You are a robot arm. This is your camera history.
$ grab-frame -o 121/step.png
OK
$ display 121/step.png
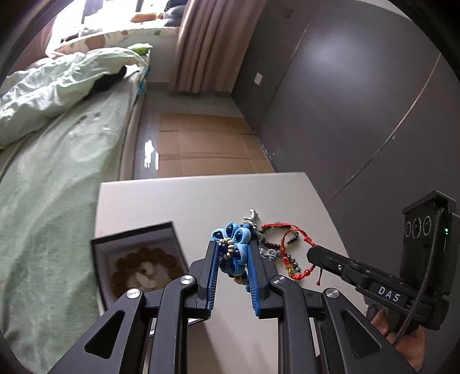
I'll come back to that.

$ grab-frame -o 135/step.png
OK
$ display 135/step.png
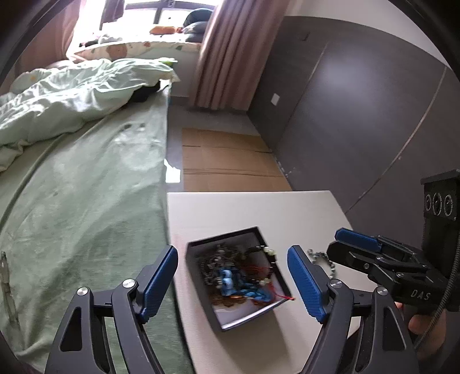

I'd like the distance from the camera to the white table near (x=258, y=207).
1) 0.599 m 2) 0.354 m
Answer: 2)
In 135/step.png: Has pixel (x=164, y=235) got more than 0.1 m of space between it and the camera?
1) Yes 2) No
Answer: 1)
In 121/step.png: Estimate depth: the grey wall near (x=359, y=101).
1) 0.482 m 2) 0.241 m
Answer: 1)
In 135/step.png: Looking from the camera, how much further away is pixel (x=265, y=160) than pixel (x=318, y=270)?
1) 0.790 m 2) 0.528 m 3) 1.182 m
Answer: 3)
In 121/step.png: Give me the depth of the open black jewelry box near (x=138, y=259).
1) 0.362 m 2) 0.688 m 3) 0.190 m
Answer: 3)
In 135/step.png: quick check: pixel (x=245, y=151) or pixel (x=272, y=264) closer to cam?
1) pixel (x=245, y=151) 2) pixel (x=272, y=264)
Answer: 2)
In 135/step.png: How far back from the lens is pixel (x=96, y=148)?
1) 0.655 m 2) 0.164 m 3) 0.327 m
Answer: 3)
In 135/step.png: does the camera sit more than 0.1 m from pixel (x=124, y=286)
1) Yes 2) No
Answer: 2)
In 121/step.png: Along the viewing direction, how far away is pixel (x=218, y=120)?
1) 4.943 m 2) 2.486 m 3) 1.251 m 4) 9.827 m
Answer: 3)
